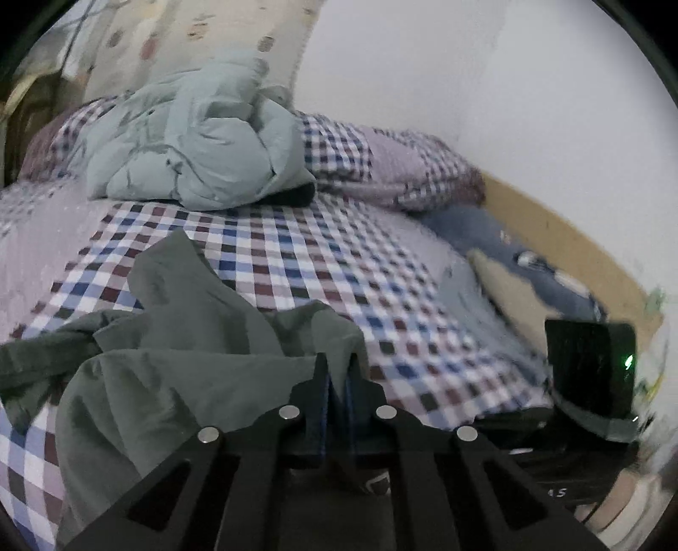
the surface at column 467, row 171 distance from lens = 0.942 m.
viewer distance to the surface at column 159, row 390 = 0.123 m.
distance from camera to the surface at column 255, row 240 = 0.421 m.
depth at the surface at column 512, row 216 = 0.959 m.
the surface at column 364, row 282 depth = 0.440 m.
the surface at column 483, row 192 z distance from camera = 1.048 m.
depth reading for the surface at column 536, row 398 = 0.325 m.
